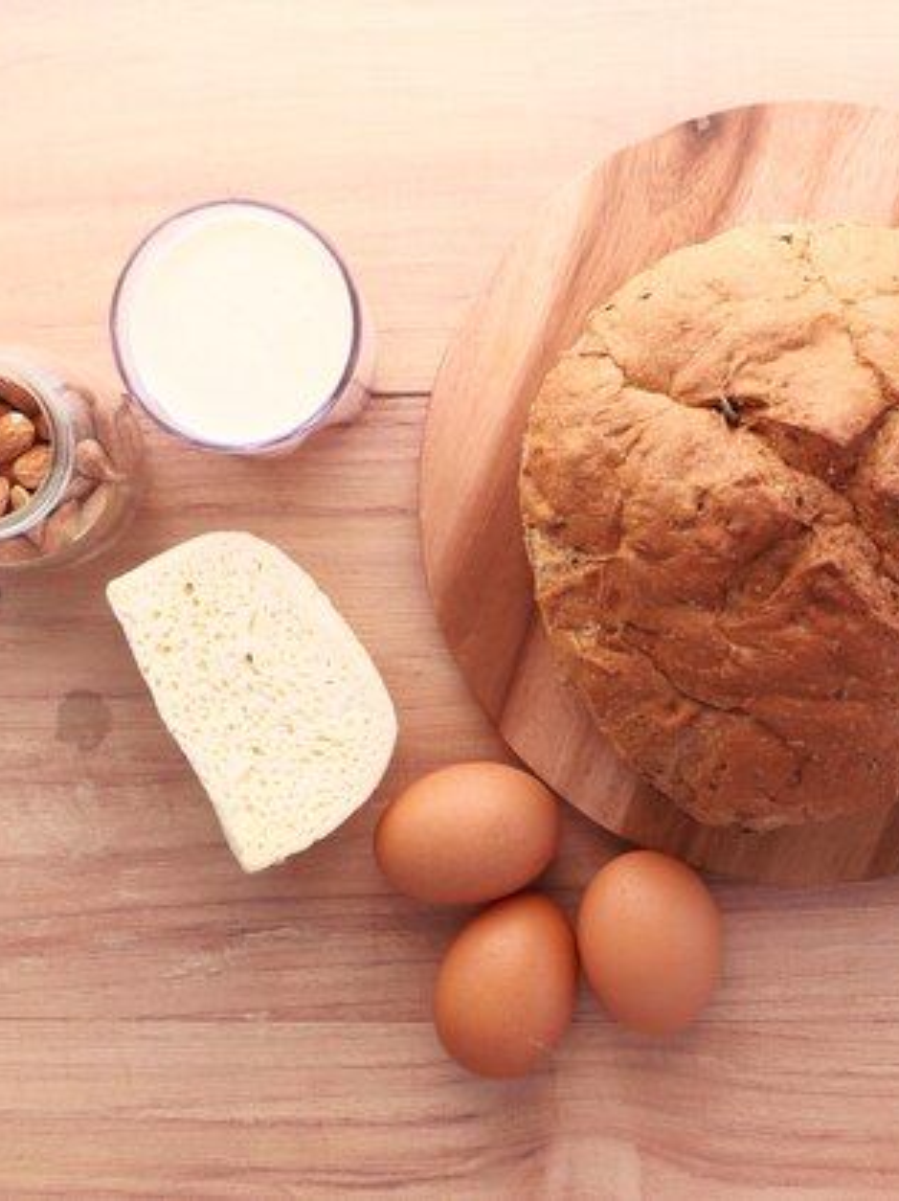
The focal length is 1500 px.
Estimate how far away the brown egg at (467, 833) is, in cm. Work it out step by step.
Edge pixels: (374, 833), (558, 833)
True size ≈ 5.8 cm
Size in pixels = 558 - 374 = 184 px
Distance from the camera = focal length * true size / size in pixels = 1500 * 5.8 / 184 = 47.3 cm
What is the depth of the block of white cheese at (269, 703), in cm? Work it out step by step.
Edge pixels: (184, 540), (339, 828)
True size ≈ 10.6 cm
Size in pixels = sqrt((339 - 184)^2 + (828 - 540)^2) = 327 px
Distance from the camera = focal length * true size / size in pixels = 1500 * 10.6 / 327 = 48.6 cm
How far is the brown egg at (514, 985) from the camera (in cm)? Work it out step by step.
Edge pixels: (513, 896), (512, 1078)
True size ≈ 5.8 cm
Size in pixels = sqrt((513 - 512)^2 + (1078 - 896)^2) = 182 px
Distance from the camera = focal length * true size / size in pixels = 1500 * 5.8 / 182 = 47.8 cm
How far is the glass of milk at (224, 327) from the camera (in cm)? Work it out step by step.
Edge pixels: (108, 327), (371, 327)
True size ≈ 8.3 cm
Size in pixels = 371 - 108 = 263 px
Distance from the camera = focal length * true size / size in pixels = 1500 * 8.3 / 263 = 47.3 cm
